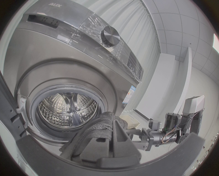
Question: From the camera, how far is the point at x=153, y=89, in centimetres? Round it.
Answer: 198 cm.

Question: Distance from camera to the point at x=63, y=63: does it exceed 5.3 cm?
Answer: Yes.

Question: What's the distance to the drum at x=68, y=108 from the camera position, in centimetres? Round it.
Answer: 45 cm.

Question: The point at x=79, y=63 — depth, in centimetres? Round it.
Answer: 14 cm.

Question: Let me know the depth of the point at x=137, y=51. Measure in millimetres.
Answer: 1018 mm.

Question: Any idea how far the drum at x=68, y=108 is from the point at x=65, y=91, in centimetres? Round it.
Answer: 44 cm.

